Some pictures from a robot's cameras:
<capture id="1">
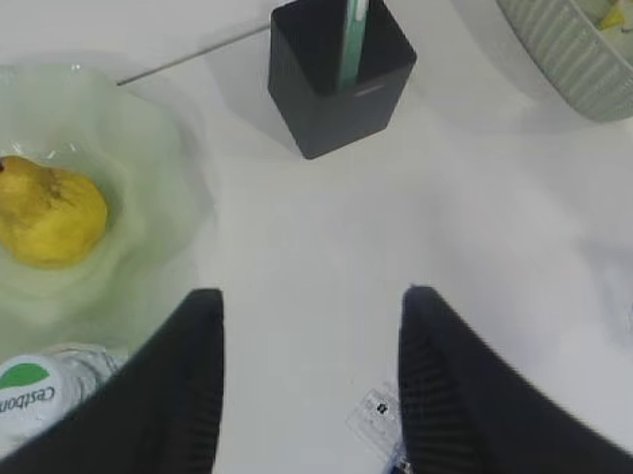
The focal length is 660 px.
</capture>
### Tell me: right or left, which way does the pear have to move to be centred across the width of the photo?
Right

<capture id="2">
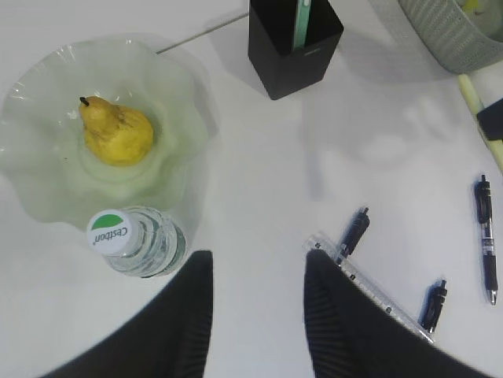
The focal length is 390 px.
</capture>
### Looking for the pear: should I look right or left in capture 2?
Left

